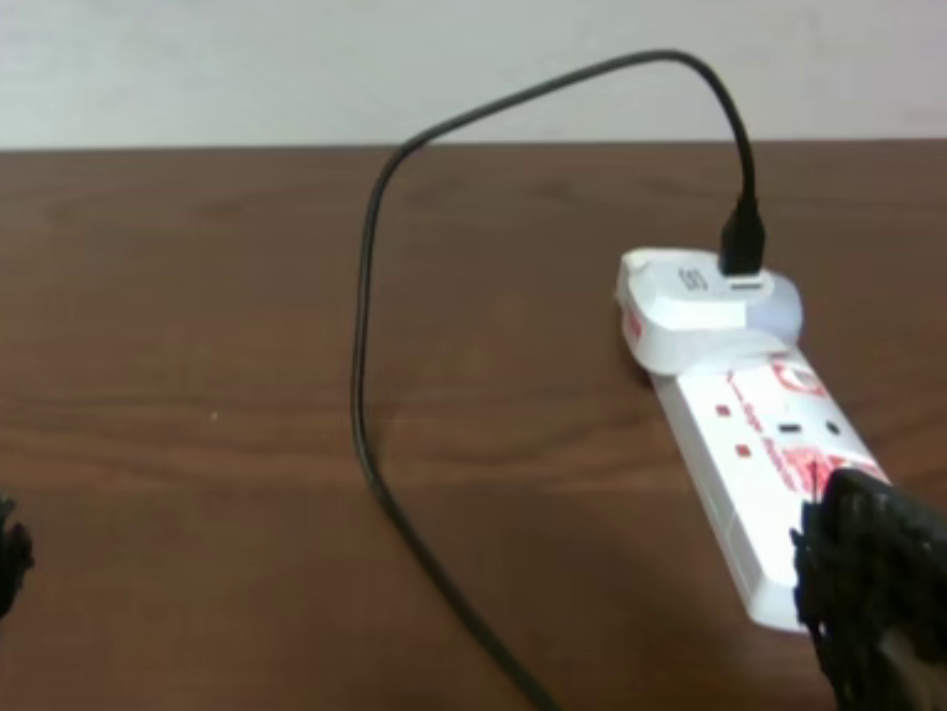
claw tip to the black plug at (741,250) distance: 28.7 cm.
the white adapter at (709,324) approach-axis distance ahead of gripper: 21.6 cm.
required lateral move for the white adapter at (709,324): Right.
